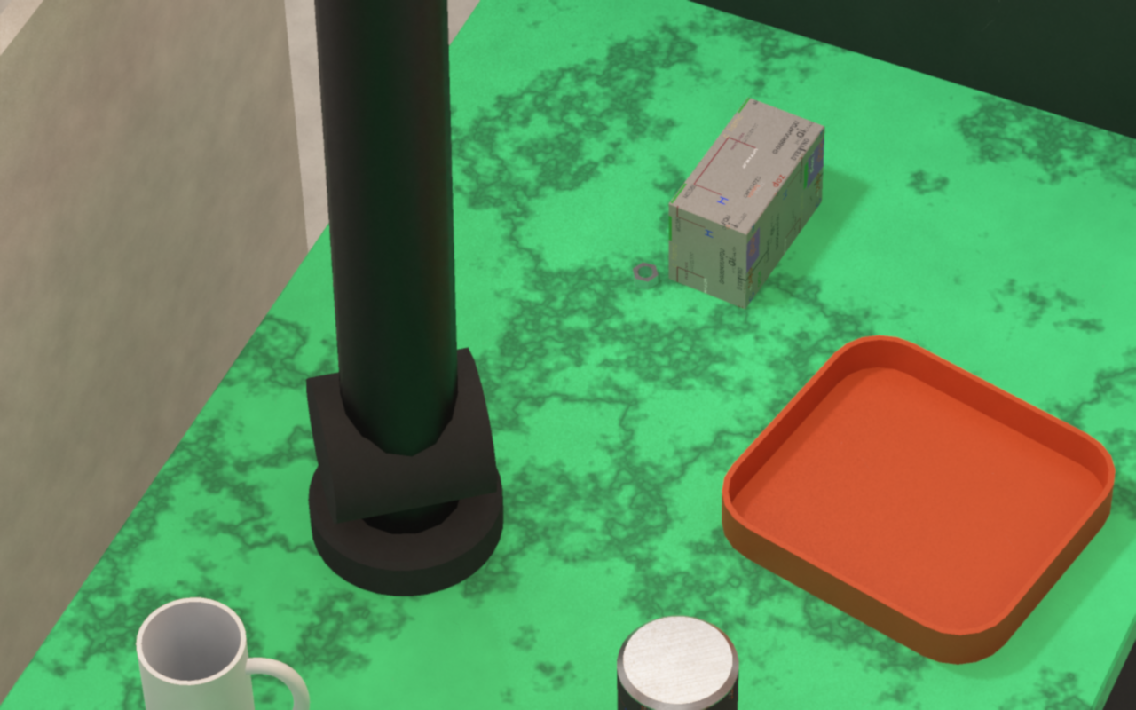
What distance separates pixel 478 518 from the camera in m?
2.743

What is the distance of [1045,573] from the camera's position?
2.716 m

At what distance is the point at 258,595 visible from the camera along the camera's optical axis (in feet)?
9.020

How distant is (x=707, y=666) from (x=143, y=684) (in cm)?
34.6

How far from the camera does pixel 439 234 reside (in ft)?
8.236

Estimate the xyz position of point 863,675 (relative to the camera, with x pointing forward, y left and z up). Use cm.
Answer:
(269.8, -18.7, -20.4)

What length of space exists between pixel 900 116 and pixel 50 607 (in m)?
0.779

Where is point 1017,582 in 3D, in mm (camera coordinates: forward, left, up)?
(2741, -290, -147)

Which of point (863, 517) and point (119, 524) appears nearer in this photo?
point (863, 517)

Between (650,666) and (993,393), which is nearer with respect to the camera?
(650,666)

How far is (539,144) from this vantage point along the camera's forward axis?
9.879 ft

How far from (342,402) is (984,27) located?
59.7 cm

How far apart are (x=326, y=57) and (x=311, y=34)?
1.900 meters

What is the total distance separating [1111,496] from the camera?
2.765 meters

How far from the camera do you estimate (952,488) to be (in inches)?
109.98

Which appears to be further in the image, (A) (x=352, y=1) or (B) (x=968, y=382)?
(B) (x=968, y=382)

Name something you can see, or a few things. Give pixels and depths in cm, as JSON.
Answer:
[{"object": "nut", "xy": [643, 271], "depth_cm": 292.4}, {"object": "tray", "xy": [918, 499], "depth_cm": 278.8}]

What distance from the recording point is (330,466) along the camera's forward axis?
2665 mm
